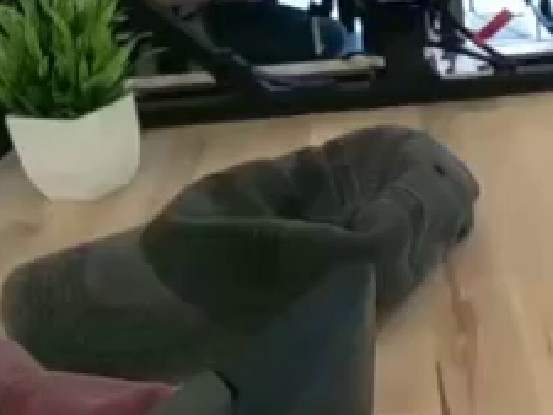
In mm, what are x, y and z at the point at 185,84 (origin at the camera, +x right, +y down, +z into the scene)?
(-86, -123, 825)

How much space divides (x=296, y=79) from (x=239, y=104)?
0.073m

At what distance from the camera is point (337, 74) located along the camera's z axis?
0.800 meters

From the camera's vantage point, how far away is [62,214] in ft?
2.049

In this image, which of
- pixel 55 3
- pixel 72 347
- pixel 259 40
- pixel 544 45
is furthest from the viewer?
pixel 259 40

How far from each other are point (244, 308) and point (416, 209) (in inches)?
4.13

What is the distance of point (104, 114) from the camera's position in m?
0.616

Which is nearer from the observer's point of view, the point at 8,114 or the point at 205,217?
the point at 205,217

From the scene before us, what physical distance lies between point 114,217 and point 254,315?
22.6 cm

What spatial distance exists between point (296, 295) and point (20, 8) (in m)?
0.362

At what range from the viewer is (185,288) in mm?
425

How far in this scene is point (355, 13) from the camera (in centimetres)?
76.9

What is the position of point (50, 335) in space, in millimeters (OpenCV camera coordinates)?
(-108, 62, 426)

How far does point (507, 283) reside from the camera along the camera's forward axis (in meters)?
0.435

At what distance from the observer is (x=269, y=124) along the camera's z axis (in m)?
0.745

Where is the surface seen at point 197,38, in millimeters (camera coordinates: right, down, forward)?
(-68, -156, 755)

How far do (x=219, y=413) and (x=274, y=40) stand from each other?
73.77 inches

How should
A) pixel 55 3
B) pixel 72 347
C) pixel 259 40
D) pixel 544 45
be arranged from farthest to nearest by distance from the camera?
pixel 259 40, pixel 544 45, pixel 55 3, pixel 72 347

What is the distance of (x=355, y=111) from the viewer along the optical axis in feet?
2.455

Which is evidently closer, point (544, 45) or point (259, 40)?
point (544, 45)

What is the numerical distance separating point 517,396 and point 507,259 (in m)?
0.127

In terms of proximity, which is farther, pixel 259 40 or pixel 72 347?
pixel 259 40

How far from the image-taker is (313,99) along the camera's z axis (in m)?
0.759
